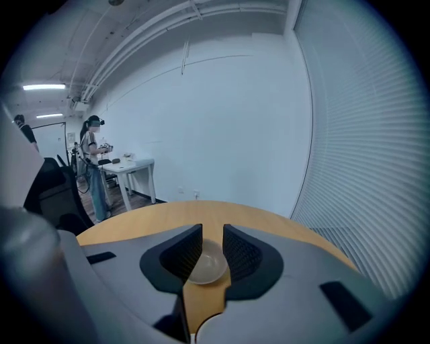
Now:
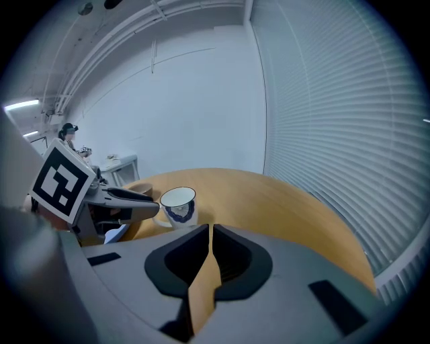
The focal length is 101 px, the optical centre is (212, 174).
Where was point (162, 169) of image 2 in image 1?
[179, 180]
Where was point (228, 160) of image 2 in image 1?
[254, 184]
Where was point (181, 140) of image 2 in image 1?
[205, 152]
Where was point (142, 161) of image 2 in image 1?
[159, 166]
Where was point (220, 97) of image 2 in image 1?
[257, 110]
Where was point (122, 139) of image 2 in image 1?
[142, 139]
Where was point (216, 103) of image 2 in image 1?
[251, 117]
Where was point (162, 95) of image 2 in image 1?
[191, 99]
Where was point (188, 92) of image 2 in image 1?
[220, 99]
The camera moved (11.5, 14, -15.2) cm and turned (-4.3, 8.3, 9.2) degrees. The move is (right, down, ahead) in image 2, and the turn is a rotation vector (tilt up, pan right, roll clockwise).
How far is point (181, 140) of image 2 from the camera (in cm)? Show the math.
In image 1: (205, 152)
Lens distortion: small
With the camera's turn undone = (205, 152) rotated by (4.3, -8.3, -9.2) degrees = (186, 146)
Shift in y = 146 − 140 = 6 px, too small to triangulate
Depth ≈ 124.1 cm
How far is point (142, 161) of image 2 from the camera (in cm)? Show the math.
In image 1: (159, 166)
Lens distortion: too large to triangulate
Depth ≈ 139.9 cm
